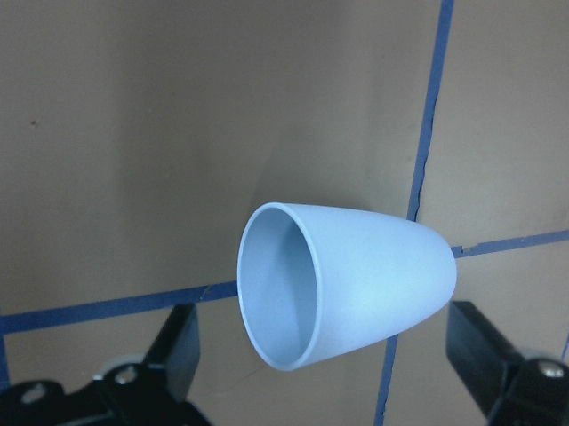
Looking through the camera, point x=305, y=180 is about 24.1 cm away.
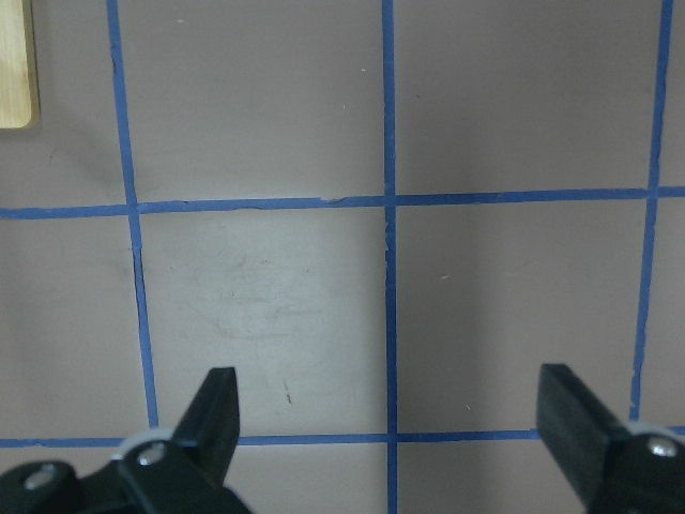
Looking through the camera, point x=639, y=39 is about 43.3 cm away.
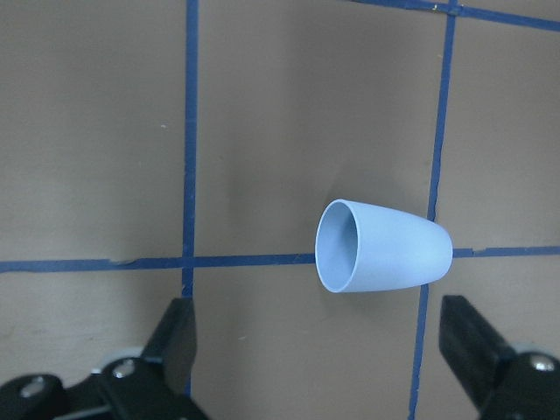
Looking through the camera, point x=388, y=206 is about 40.3 cm away.
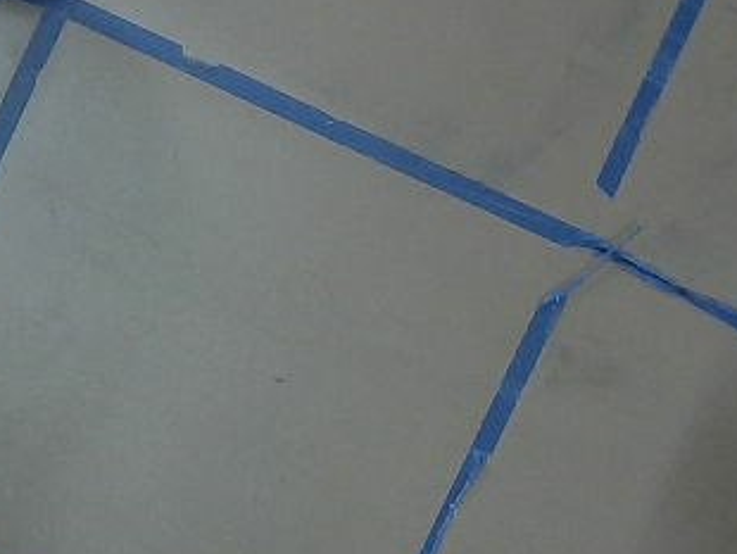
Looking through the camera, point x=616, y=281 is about 47.5 cm away.
